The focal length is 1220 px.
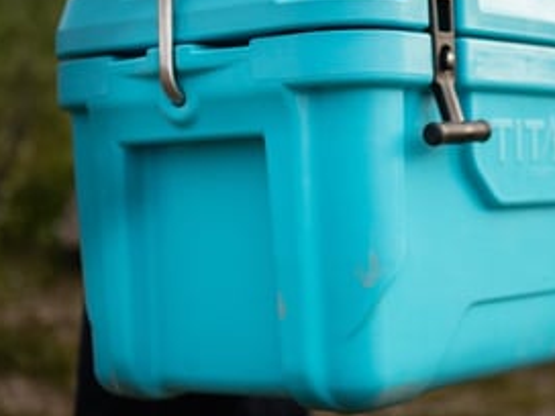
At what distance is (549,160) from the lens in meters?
1.55

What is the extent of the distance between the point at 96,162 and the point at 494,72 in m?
0.49

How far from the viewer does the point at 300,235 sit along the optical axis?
1.32 m

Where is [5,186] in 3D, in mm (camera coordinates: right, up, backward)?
(-786, 64, -3611)

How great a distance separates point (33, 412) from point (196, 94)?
1451 millimetres

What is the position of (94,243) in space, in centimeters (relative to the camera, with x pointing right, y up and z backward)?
(-22, -4, -153)

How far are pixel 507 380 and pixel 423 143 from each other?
1.70 m

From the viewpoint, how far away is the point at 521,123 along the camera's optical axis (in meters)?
1.49

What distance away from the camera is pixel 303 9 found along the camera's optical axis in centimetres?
130

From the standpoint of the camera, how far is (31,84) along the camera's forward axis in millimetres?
4424

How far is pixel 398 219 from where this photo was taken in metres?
1.32

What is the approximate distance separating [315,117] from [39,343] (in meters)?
1.74

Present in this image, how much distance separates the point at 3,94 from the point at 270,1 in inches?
122

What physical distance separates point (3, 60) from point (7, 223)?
1211 mm

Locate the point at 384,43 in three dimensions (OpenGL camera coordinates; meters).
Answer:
(0.11, 0.18, -1.30)

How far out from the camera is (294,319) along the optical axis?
1.33m

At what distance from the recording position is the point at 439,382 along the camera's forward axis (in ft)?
4.63

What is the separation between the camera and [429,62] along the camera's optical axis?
1.34 m
